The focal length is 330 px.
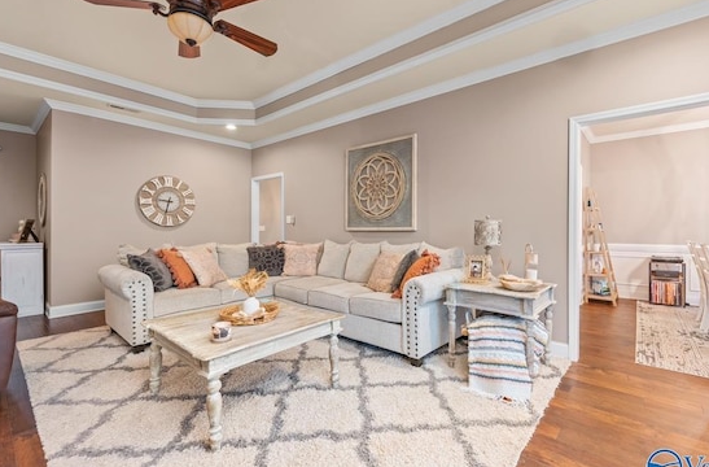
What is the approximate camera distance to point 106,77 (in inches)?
164

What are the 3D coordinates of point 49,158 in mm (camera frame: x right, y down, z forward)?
(-3833, -950, 4382)

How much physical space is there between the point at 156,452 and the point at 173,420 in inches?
10.5

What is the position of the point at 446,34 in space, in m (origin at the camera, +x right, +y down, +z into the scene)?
(0.82, -1.77, 2.88)

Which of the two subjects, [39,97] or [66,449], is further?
[39,97]

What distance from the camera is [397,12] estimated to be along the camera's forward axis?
283cm

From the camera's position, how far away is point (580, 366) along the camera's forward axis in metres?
2.64

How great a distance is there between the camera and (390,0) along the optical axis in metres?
2.68

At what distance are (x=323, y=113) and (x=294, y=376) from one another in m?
3.37

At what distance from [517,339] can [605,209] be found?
4570 mm

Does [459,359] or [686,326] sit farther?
[686,326]

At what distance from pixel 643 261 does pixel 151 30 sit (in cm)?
715

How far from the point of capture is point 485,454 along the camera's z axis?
1.66 m

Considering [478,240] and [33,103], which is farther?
[33,103]

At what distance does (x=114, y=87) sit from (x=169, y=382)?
3.76 m

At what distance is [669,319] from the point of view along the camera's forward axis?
12.7ft

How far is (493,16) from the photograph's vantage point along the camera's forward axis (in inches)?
102

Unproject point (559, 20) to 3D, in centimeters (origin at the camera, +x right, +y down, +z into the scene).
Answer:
(152, -158, 236)

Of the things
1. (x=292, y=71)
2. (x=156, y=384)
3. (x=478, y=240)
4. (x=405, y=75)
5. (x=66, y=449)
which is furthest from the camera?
(x=292, y=71)

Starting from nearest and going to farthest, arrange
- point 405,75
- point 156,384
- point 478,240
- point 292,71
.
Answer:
point 156,384 < point 478,240 < point 405,75 < point 292,71

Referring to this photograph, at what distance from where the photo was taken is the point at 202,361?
1.74 metres

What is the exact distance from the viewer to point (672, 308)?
174 inches

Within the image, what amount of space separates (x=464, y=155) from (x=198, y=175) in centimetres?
427
